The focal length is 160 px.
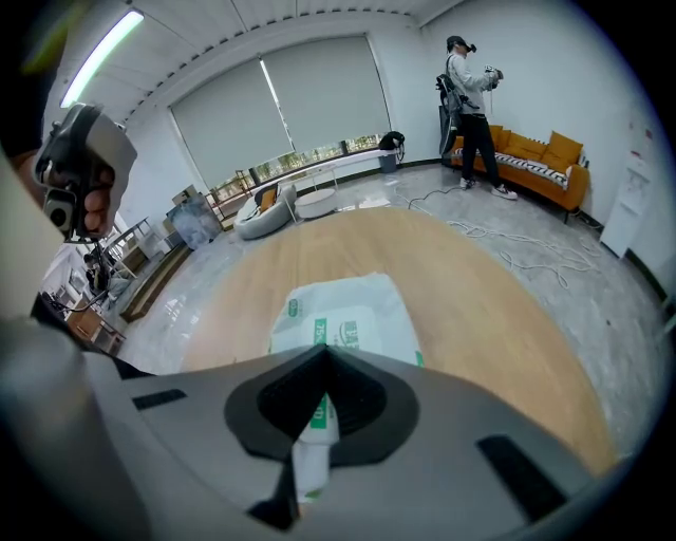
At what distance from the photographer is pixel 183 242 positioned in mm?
2407

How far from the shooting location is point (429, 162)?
2463mm

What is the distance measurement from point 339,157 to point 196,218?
2.696 meters

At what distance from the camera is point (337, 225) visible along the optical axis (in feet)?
1.146

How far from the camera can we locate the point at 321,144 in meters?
2.291

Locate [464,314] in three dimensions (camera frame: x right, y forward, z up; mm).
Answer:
(148, 141, -49)

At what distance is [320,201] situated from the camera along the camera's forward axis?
4.863ft

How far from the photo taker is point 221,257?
5.851ft

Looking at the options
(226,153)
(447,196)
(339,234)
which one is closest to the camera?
(339,234)

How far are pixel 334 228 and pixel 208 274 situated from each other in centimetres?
189.3

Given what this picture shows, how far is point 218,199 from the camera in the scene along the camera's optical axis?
2.558m

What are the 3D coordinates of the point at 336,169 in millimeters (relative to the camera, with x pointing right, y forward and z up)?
(117, 2544, 1777)

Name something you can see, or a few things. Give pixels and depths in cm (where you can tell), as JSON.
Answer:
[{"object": "tabletop", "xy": [476, 276], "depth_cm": 16.5}, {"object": "wet wipes pack", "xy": [343, 312]}]

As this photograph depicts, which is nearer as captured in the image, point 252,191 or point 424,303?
point 424,303

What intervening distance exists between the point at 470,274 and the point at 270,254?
14.29 inches

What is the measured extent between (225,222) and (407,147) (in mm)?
3622

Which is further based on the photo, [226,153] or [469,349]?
[226,153]

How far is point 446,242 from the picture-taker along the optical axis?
22.4cm
